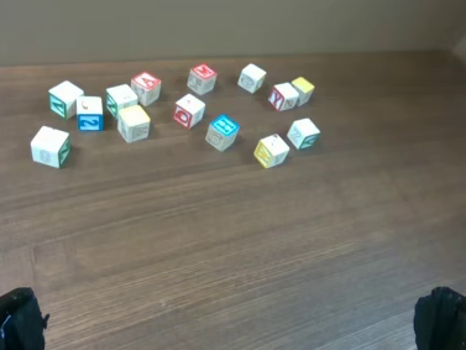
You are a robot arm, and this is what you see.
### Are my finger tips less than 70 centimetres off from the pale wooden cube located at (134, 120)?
yep

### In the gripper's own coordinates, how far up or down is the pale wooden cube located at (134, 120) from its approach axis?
down by 9.4 centimetres

